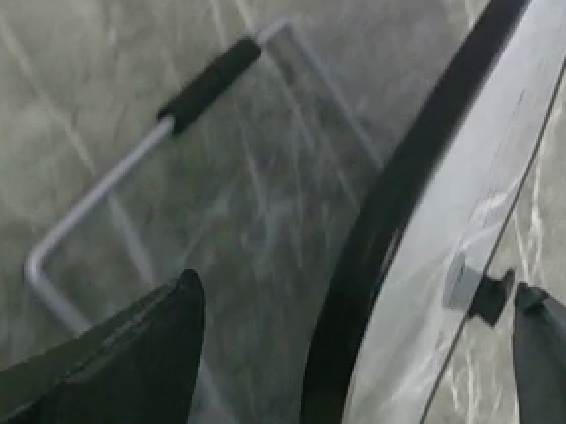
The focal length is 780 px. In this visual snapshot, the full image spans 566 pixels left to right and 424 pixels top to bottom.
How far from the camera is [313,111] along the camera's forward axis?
32.6cm

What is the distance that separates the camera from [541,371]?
12.0 centimetres

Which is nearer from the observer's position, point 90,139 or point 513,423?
point 90,139

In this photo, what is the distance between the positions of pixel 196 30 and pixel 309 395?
0.214 metres

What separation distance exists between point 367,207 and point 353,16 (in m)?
0.284

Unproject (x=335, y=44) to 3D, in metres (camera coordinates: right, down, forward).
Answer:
(0.024, -0.075, 0.347)

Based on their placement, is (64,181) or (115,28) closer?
(64,181)

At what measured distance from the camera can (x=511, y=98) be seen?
0.519ft

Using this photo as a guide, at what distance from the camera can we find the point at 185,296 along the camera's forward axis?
138 mm

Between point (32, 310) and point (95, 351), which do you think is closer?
point (95, 351)

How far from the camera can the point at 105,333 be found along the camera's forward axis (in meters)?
0.115

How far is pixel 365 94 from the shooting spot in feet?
1.165

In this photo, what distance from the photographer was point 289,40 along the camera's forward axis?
1.066 feet

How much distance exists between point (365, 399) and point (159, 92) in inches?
7.08

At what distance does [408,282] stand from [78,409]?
0.047 m

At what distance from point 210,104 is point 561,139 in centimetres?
30.4

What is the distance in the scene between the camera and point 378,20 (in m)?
0.375

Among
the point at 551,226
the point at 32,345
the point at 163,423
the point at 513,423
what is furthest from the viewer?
the point at 551,226

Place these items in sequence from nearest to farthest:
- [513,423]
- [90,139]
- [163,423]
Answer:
[163,423]
[90,139]
[513,423]

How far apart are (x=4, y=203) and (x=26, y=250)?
0.57 inches

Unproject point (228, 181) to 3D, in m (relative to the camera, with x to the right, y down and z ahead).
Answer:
(-0.019, -0.011, 0.285)

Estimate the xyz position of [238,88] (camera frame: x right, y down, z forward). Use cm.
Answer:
(-1.6, -4.7, 29.8)

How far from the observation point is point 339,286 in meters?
0.090
